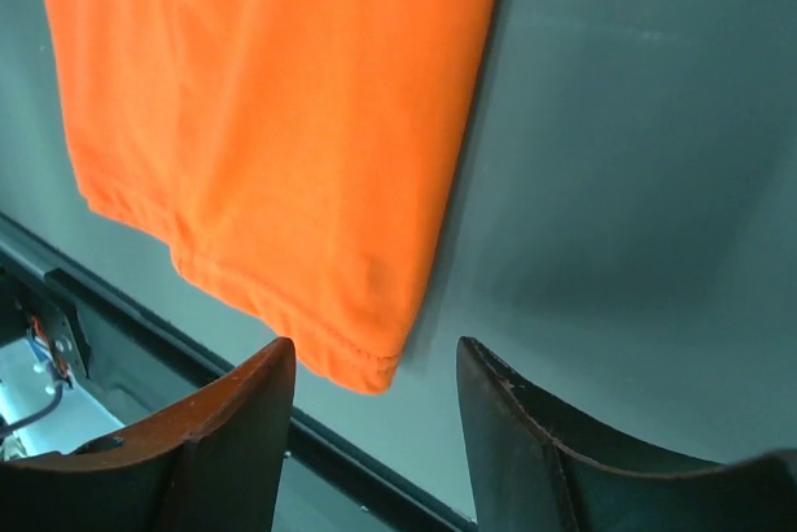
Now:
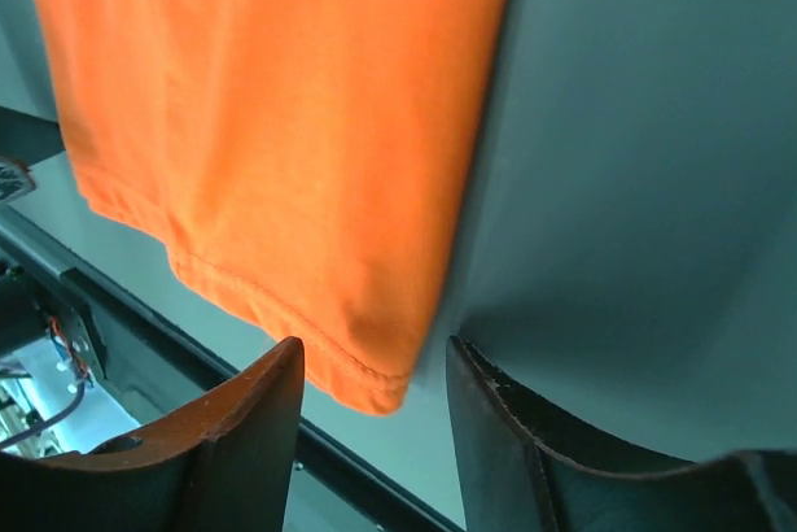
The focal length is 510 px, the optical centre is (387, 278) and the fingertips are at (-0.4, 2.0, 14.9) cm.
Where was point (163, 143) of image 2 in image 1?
[174, 148]
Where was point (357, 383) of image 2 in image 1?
[351, 365]
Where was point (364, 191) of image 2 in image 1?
[364, 194]
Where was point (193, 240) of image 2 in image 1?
[197, 238]
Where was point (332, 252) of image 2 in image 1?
[331, 248]
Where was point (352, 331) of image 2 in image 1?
[349, 318]
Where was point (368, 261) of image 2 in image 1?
[365, 256]
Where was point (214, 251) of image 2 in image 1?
[217, 248]
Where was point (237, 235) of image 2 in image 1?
[241, 233]
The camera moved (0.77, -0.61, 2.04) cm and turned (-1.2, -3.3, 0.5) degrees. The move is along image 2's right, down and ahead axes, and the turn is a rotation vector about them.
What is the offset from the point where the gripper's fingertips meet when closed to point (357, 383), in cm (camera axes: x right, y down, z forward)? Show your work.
Same point in image 1: (351, 365)
Lens distortion: small
Without the rotation = (351, 365) rotated by (1.2, 3.3, -0.5) degrees = (381, 354)
Shift in y = 354 - 383 = -29 px
Pixels from centre = 354 - 278 = 76 px
Depth = (focal length · move down - pixels from centre · move ahead) / shift = (510 · (-0.61) - 76 · 2.04) / (-29) = (-311.1 - 155.04) / (-29) = -466.14 / (-29) = 16.1 cm
Right of the camera = (x - centre x) · depth / focal length = (357 - 387) · 16.1 / 510 = -0.9 cm
Down from the camera = (y - centre y) · depth / focal length = (383 - 278) · 16.1 / 510 = 3.3 cm
From the fingertips = (right, down, depth) - fingertips = (-0.9, 3.3, 16.1) - (-0.4, 2.0, 14.9) = (-0.5, 1.3, 1.2) cm
Would the fingertips close on that exact spot? maybe
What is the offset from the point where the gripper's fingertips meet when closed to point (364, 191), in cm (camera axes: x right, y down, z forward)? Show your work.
Same point in image 1: (364, 194)
Lens distortion: small
Without the rotation = (364, 194) rotated by (1.2, 3.3, -0.5) degrees = (393, 183)
Shift in x = 393 - 364 = 29 px
Pixels from centre = 393 - 387 = 6 px
Depth = (focal length · move right - pixels from centre · move ahead) / shift = (510 · 0.77 - 6 · 2.04) / 29 = (392.7 - 12.24) / 29 = 380.46 / 29 = 13.1 cm
Right of the camera = (x - centre x) · depth / focal length = (364 - 387) · 13.1 / 510 = -0.6 cm
Down from the camera = (y - centre y) · depth / focal length = (191 - 278) · 13.1 / 510 = -2.2 cm
From the fingertips = (right, down, depth) - fingertips = (-0.6, -2.2, 13.1) - (-0.4, 2.0, 14.9) = (-0.2, -4.2, -1.8) cm
Would the fingertips close on that exact spot? no
